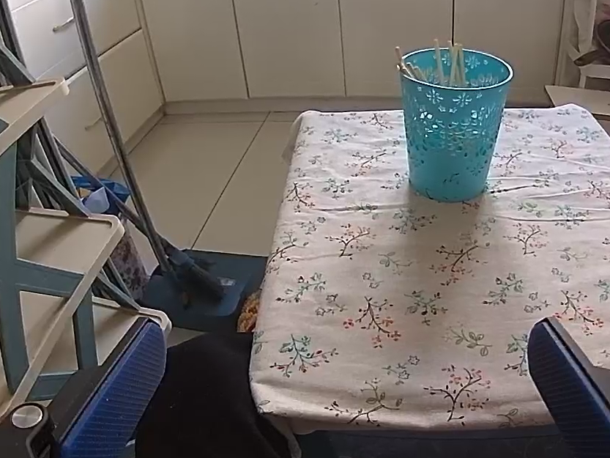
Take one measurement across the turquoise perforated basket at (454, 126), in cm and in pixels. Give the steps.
Real size ≈ 11.3 cm
Edges: (404, 113), (497, 135)
Size in pixels = √((497 - 404)² + (135 - 113)²) = 96 px
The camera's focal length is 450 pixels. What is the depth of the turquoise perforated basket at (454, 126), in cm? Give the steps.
Distance = focal length · real size / size in pixels = 450 · 11.3 / 96 = 53.0 cm
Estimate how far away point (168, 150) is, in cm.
155.9
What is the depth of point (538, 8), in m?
1.287
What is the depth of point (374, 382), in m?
0.357
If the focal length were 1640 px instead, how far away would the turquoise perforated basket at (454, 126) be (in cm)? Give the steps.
Distance = focal length · real size / size in pixels = 1640 · 11.3 / 96 = 193.0 cm
